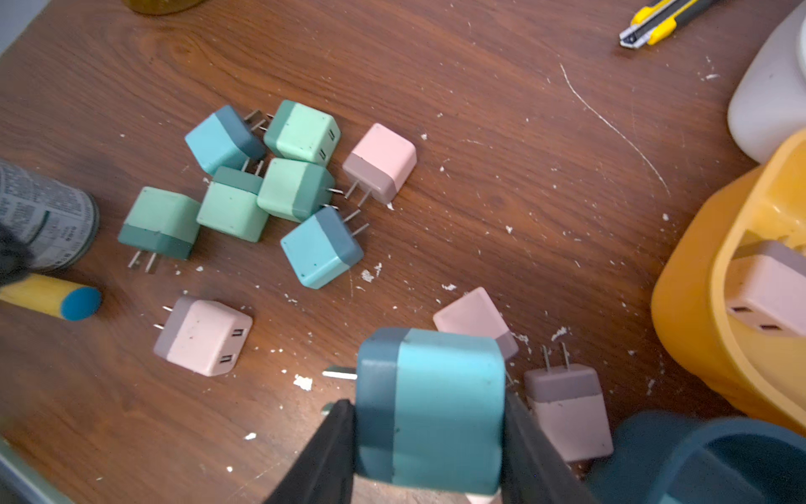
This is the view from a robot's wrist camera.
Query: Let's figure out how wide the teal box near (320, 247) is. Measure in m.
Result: approx. 0.05 metres
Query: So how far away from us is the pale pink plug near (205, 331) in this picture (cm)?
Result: approx. 21 centimetres
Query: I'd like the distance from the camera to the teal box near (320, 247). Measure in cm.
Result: approx. 22 centimetres
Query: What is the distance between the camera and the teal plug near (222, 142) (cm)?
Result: approx. 25 centimetres
